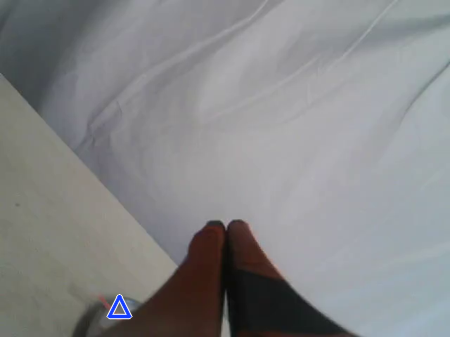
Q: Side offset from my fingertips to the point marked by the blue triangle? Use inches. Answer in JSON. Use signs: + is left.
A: {"left_in": 5.9}
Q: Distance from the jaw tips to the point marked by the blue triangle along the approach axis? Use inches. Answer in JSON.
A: {"result_in": 11.3}
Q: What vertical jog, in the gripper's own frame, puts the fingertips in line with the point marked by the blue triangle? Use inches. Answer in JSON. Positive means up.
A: {"up_in": -12.1}
